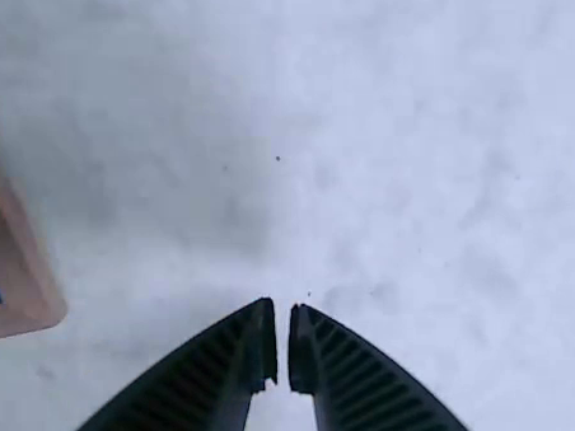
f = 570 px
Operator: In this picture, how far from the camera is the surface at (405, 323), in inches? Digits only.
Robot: 5.5
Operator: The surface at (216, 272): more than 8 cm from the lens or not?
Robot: Yes.
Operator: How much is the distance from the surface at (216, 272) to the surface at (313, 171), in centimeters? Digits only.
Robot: 3.5
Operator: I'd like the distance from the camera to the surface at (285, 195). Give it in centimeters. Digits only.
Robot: 12.9
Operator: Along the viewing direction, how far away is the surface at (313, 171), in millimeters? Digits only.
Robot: 127
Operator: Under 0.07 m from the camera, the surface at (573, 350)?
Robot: No.
